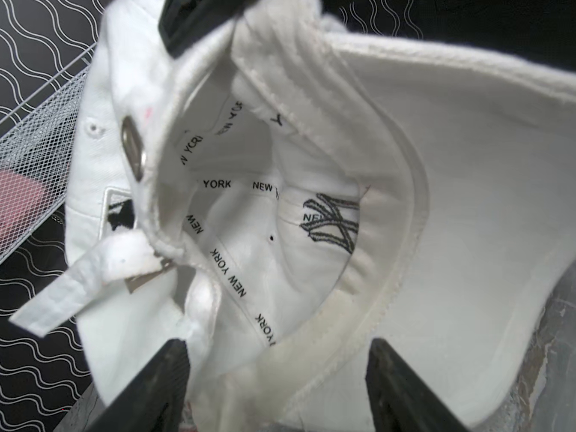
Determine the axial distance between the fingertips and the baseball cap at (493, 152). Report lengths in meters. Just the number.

0.020

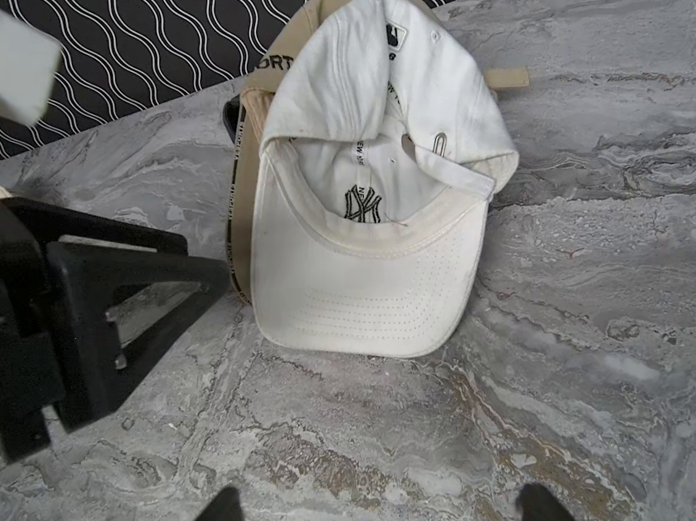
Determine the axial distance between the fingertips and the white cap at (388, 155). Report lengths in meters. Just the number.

0.307

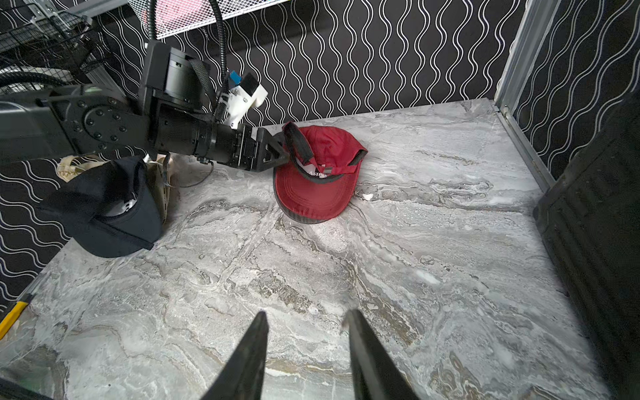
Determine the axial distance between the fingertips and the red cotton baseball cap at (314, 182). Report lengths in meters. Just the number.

0.379

